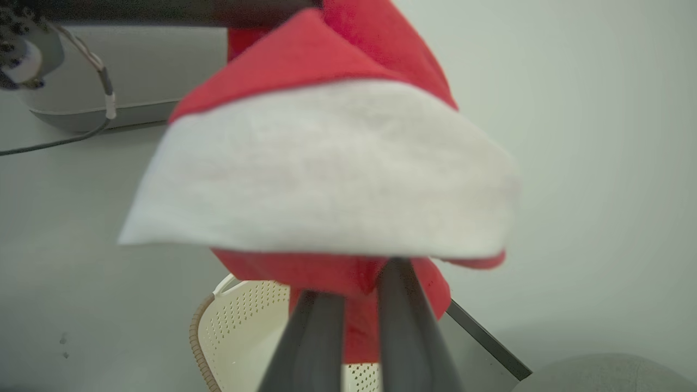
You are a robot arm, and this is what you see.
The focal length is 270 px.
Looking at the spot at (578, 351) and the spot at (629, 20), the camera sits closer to the spot at (629, 20).
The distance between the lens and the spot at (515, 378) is 53 centimeters.
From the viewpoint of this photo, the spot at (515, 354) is 52 centimeters away.
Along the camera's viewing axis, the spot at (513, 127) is 44 centimeters out.
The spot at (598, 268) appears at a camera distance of 39 centimeters.
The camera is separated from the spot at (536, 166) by 43 centimeters.
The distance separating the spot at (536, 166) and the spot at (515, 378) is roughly 44 centimeters.
